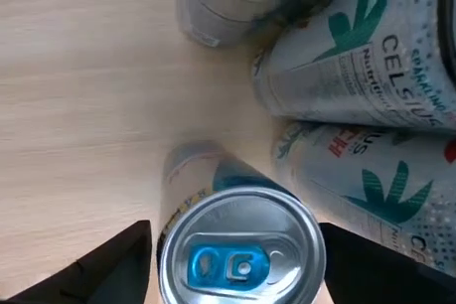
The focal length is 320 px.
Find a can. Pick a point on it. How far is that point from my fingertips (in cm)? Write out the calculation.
Where the fingertips would meet: pixel (243, 234), depth ≈ 10.9 cm
Can: pixel (241, 246), depth ≈ 9.5 cm
Forward = object depth − fingertip depth = 9.5 − 10.9 = -1.4 cm
Right of the fingertips ≈ -0.2 cm
Down from the fingertips ≈ 0.1 cm
Distance = √(forward² + right² + down²) = √((-1.4)² + (-0.2)² + 0.1²) = 1.4 cm
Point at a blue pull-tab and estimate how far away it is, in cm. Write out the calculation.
Pixel: (227, 266)
Edges: (189, 267), (268, 267)
Size in pixels = 268 − 189 = 79 px
Real size ≈ 2.3 cm
Depth = focal length × real size ÷ size in pixels = 320 × 2.3 ÷ 79 = 9.3 cm
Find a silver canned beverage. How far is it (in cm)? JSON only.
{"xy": [420, 190], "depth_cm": 9.6}
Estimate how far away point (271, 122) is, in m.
0.226
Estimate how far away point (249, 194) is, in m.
0.093
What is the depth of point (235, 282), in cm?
9.6
